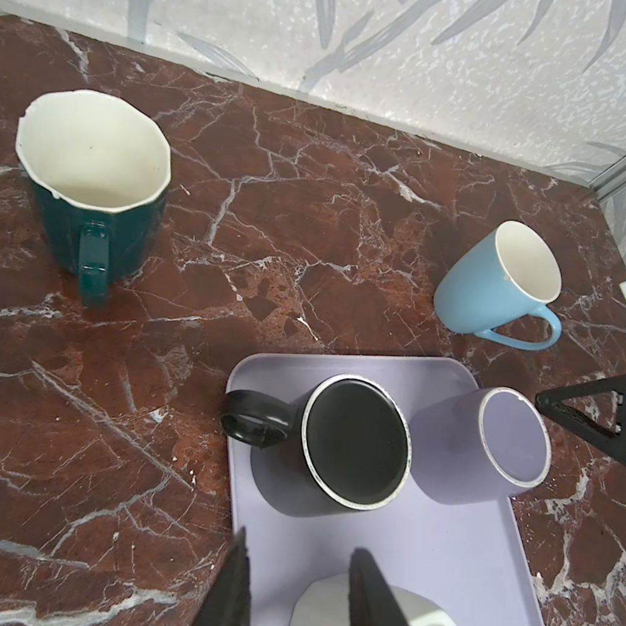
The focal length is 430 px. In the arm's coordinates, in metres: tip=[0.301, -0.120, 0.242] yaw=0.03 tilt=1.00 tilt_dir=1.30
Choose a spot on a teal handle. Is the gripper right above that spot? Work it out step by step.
Teal handle: at (93, 237)
Where the gripper would land: (155, 566)
Gap right in the image: about -0.071 m
Gap up in the image: about 0.160 m
Image right, in the arm's axes = (cos(yaw), sin(yaw)) = (cos(0.03), sin(0.03)) = (1.000, 0.030)
Image up, in the arm's axes = (-sin(yaw), cos(yaw)) = (-0.030, 1.000)
Move = gap right * image right + gap up * image up = -0.071 * (1.000, 0.030) + 0.160 * (-0.030, 1.000) = (-0.076, 0.158) m
New position = tip + move = (0.301, -0.120) + (-0.076, 0.158) = (0.225, 0.038) m
Length of the move = sqrt((-0.076)^2 + 0.158^2) = 0.175 m
Lined up (within 0.02 m)? 0.175 >= 0.02, so no
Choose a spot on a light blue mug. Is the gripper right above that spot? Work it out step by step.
Light blue mug: at (502, 284)
Where the gripper would land: (155, 566)
Gap right in the image: about 0.266 m
Gap up in the image: about 0.215 m
Image right, in the arm's axes = (cos(yaw), sin(yaw)) = (cos(0.03), sin(0.03)) = (1.000, 0.030)
Image up, in the arm's axes = (-sin(yaw), cos(yaw)) = (-0.030, 1.000)
Move = gap right * image right + gap up * image up = 0.266 * (1.000, 0.030) + 0.215 * (-0.030, 1.000) = (0.260, 0.223) m
New position = tip + move = (0.301, -0.120) + (0.260, 0.223) = (0.561, 0.103) m
Length of the move = sqrt(0.260^2 + 0.223^2) = 0.343 m
Lined up (within 0.02 m)? 0.343 >= 0.02, so no
